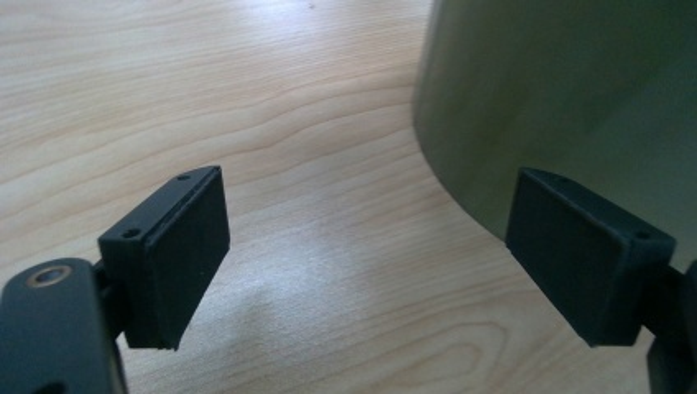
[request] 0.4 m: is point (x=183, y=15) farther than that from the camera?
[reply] No
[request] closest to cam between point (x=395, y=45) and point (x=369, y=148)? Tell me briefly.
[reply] Point (x=369, y=148) is closest.
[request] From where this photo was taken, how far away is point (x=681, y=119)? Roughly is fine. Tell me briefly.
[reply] Somewhere near 0.08 m.
